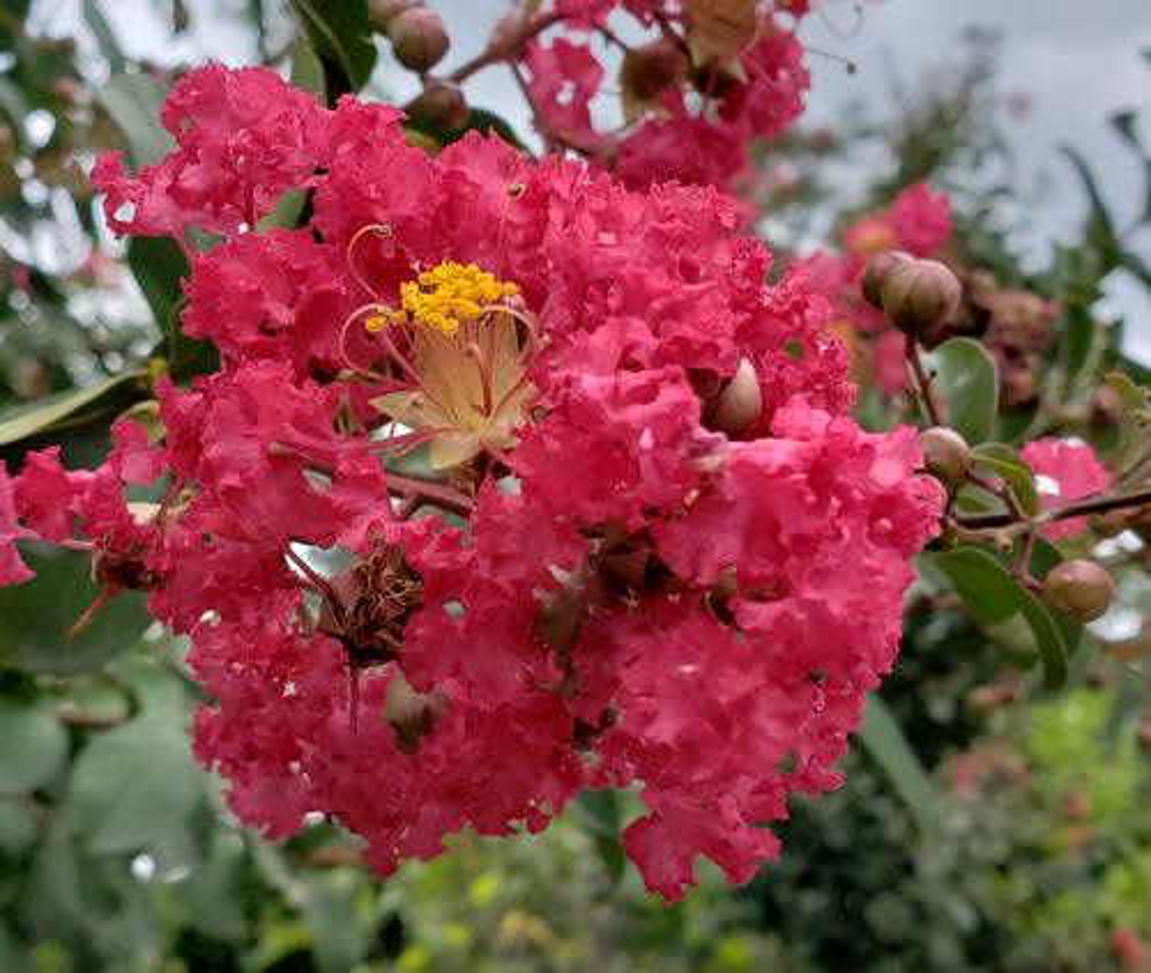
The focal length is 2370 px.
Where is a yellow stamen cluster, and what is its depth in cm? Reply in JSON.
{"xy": [445, 297], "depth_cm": 22.6}
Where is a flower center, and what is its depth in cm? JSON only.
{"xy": [456, 362], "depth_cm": 23.7}
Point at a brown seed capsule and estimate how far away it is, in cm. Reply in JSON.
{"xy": [919, 297], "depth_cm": 28.4}
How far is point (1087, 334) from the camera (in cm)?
39.0
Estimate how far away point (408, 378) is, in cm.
23.7
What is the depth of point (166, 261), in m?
0.293
